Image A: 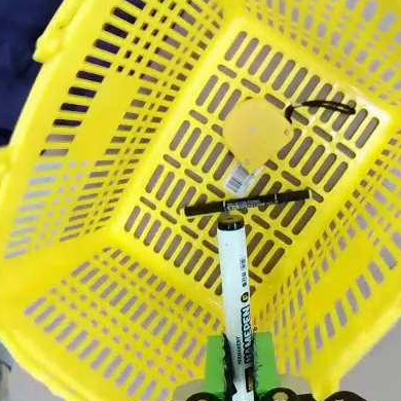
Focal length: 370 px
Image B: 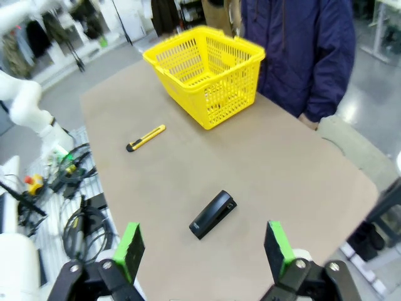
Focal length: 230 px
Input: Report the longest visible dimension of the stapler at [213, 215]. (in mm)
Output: 114
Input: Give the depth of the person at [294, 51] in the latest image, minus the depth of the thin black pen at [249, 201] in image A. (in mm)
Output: 290
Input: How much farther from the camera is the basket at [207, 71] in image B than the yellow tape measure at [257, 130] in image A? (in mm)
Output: 534
